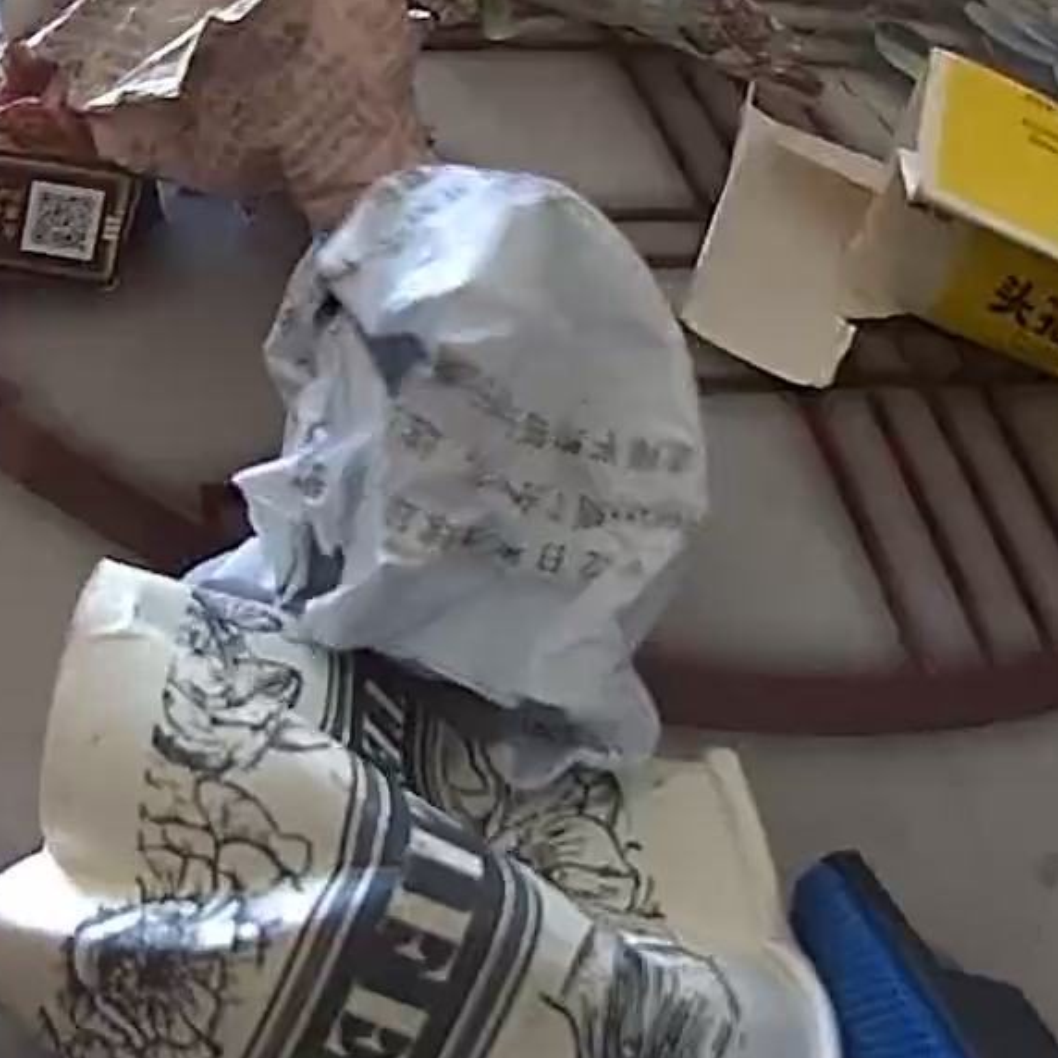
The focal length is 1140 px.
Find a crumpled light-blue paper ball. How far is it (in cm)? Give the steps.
Location: (496, 439)
Endpoints: (284, 426), (701, 518)
Size in the image = sqrt((701 - 284)^2 + (518 - 426)^2) = 427 px
Real size ≈ 4.7 cm
Depth = focal length * real size / size in the image = 1140 * 4.7 / 427 = 12.5 cm
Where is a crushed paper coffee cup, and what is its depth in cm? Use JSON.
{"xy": [404, 994], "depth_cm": 8.9}
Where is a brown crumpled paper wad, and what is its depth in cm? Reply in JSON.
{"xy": [219, 13], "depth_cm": 13.6}
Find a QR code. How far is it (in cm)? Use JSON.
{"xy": [63, 222], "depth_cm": 17.6}
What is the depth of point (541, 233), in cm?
11.9
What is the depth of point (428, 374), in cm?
11.5
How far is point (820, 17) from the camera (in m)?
0.278
